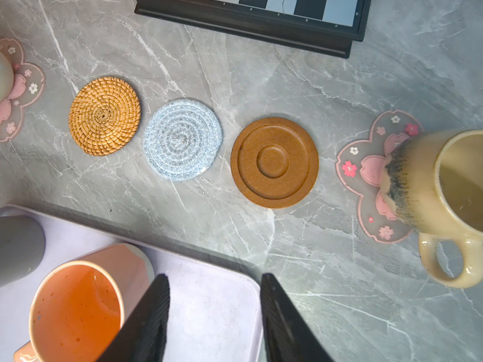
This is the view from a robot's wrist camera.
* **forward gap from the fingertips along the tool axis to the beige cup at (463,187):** 0.141 m
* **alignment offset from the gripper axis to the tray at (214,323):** right: 0.002 m / down: 0.205 m
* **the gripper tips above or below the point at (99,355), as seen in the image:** above
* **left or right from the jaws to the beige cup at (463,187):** right
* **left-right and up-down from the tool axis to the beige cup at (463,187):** right: 0.271 m / down: 0.053 m
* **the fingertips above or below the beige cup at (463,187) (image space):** below
